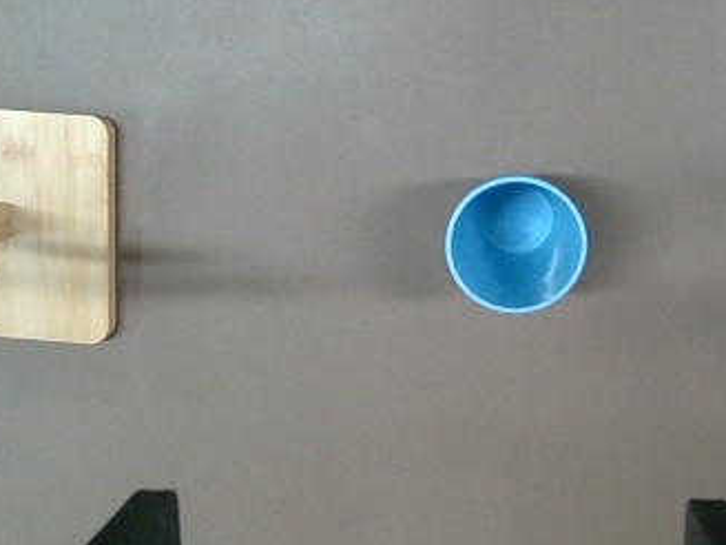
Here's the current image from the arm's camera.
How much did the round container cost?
Can't tell from the photo.
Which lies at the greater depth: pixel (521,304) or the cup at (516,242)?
cup at (516,242)
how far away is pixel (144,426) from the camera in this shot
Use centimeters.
66.0
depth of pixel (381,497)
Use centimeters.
64.0
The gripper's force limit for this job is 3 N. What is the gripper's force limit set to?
The force limit is 3 N.
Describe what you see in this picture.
A blue cup, seen from above, stands on a plain grey-brown surface, with part of a light wooden board at the left edge and dark gripper tips at the bottom.
